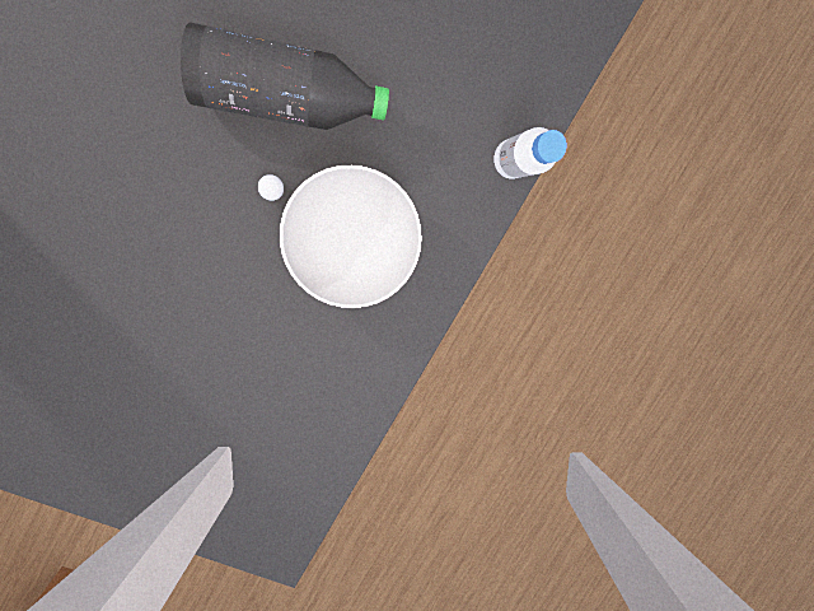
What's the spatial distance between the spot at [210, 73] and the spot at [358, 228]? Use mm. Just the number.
199
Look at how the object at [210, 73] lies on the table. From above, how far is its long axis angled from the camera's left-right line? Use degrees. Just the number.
8
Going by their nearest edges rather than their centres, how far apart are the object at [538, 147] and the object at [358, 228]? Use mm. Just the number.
117
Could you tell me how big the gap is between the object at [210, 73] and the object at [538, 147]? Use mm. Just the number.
137
